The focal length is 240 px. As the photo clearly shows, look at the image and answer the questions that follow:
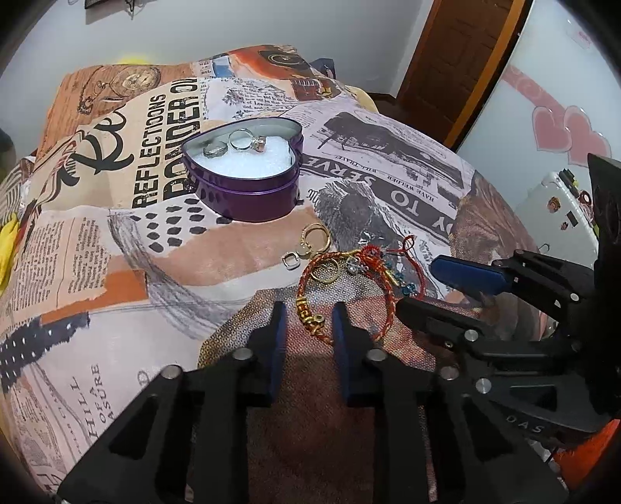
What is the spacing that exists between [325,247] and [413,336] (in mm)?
77

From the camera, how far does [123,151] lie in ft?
0.590

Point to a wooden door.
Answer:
(462, 58)

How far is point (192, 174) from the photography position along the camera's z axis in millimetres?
150

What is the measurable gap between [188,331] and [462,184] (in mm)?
273

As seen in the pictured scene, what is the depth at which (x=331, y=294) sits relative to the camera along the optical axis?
13.4cm

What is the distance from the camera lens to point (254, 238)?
0.150m

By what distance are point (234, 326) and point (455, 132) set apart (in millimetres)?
1278

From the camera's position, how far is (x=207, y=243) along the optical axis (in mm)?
142

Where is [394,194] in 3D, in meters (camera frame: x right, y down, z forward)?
(0.067, -0.045, 0.183)

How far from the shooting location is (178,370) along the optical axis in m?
0.064

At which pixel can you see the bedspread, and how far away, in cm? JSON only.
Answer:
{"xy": [115, 239], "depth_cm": 12.0}

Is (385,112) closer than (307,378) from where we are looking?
No

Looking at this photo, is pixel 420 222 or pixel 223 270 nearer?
pixel 223 270

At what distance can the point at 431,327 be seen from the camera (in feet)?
0.344

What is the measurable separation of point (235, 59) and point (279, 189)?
0.644 metres

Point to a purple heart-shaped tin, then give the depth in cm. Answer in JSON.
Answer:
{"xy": [249, 193], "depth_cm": 13.8}

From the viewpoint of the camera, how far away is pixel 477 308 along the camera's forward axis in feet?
0.425

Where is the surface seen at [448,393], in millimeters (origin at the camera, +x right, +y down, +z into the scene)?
(43, 45, 55)

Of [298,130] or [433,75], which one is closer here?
[298,130]

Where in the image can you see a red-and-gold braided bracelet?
[307,314]
